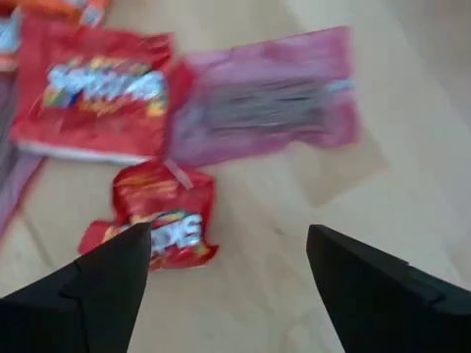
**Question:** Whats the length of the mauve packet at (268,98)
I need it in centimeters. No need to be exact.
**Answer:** roughly 10 centimeters

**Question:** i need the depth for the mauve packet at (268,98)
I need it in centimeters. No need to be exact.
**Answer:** roughly 17 centimeters

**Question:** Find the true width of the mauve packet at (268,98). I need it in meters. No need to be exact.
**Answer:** roughly 0.06 meters

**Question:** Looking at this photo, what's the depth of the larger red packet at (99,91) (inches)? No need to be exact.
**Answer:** roughly 7 inches

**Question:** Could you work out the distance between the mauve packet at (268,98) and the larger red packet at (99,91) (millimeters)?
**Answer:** roughly 91 millimeters

